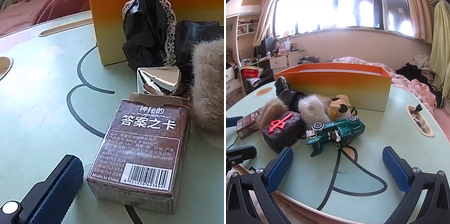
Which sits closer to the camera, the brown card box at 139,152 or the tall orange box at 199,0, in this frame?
The brown card box
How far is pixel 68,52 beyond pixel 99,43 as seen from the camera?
About 5.4cm
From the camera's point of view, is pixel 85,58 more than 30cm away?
No
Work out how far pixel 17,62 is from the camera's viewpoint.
About 24.7cm
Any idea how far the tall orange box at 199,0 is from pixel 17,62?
About 20.3cm
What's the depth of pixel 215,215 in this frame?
About 9.2cm
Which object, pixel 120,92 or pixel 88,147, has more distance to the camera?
Pixel 120,92
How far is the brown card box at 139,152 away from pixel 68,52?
About 17.0cm
